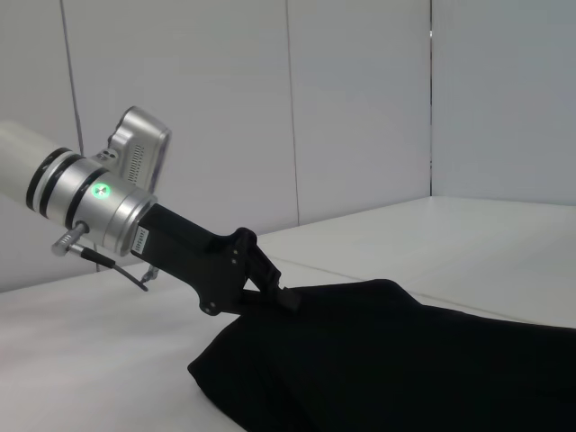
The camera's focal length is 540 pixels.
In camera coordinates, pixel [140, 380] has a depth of 17.5 in.
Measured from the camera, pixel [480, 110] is 46.4 in away.
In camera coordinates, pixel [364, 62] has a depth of 44.1 in.
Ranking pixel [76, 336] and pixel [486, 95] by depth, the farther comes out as pixel [486, 95].
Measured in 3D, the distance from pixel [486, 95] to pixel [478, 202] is 8.9 in.
